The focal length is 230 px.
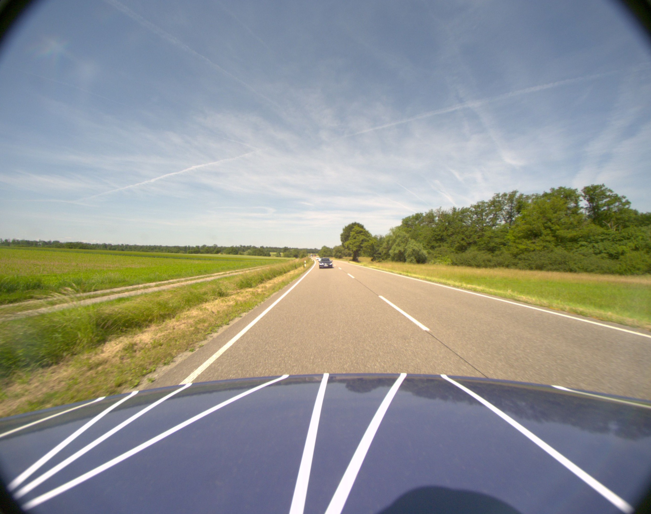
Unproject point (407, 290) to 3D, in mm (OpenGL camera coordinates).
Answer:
(3805, -1459, -10756)

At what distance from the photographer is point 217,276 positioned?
19720 millimetres

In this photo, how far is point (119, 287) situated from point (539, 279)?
36.1m

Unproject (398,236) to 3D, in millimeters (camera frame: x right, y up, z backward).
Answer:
(22956, 7310, -72806)

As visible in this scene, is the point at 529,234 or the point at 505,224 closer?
the point at 529,234

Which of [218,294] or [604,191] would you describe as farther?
[604,191]

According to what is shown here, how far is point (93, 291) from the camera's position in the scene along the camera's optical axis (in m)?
11.0

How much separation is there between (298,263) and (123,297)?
28.1 meters

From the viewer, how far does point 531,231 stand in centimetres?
5140

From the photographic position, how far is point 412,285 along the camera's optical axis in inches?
495

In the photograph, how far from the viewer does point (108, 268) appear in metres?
27.3

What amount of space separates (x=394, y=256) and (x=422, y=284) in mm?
62139

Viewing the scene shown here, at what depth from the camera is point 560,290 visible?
1729cm

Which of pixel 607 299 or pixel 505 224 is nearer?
pixel 607 299

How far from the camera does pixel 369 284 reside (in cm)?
1290

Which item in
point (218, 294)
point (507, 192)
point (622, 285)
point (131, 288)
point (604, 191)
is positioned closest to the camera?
point (218, 294)

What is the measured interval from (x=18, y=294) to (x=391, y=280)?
17.5 metres

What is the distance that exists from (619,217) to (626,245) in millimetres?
20477

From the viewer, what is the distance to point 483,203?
73.3 meters

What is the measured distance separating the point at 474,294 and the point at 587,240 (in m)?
57.2

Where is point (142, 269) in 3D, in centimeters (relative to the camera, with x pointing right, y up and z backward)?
(-2111, -118, -2616)

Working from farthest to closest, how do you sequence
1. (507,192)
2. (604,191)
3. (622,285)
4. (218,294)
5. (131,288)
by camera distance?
1. (507,192)
2. (604,191)
3. (622,285)
4. (131,288)
5. (218,294)

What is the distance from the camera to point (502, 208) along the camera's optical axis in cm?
6944
